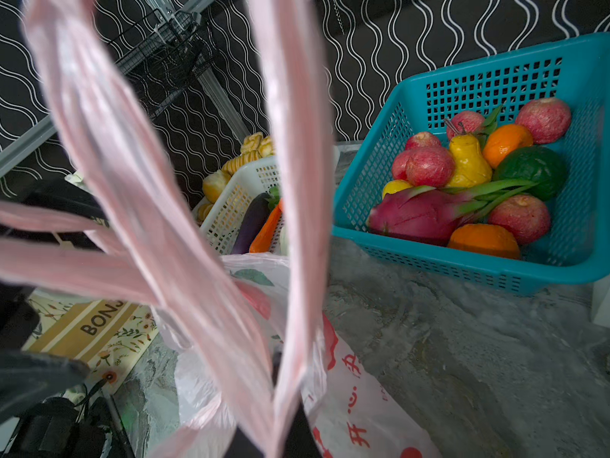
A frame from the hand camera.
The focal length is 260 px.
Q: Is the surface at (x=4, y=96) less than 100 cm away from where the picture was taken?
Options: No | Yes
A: Yes
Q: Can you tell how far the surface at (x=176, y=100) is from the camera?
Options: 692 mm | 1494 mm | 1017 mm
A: 692 mm
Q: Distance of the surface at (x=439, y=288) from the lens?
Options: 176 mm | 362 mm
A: 362 mm
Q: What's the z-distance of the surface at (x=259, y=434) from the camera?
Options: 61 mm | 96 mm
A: 61 mm
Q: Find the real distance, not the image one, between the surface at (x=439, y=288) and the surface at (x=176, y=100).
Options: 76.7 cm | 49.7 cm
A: 76.7 cm
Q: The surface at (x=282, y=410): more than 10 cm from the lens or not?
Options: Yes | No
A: No
